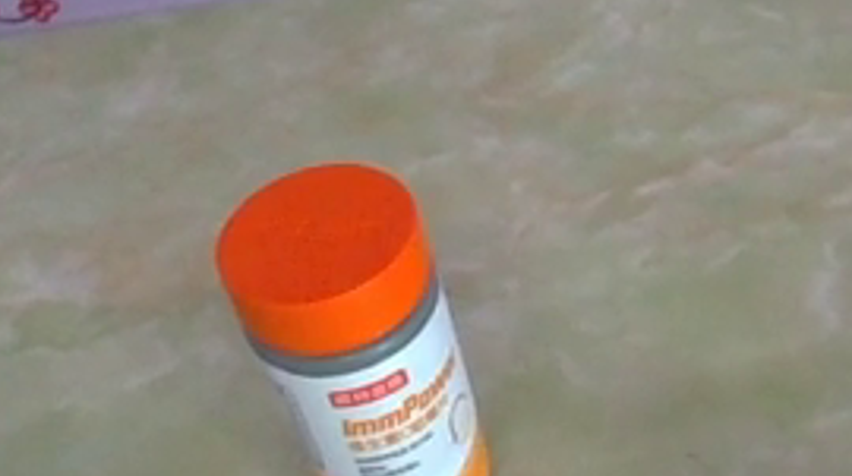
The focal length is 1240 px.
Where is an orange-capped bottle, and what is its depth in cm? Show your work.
Location: (326, 263)
Edge pixels: (282, 392), (449, 317)
Apparent span = √((449 - 282)² + (392 - 317)²) = 183 px
Physical span ≈ 4.6 cm
Distance = focal length · physical span / apparent span = 1240 · 4.6 / 183 = 31.2 cm
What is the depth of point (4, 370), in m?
0.450
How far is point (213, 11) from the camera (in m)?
0.601
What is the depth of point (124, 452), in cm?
41.3
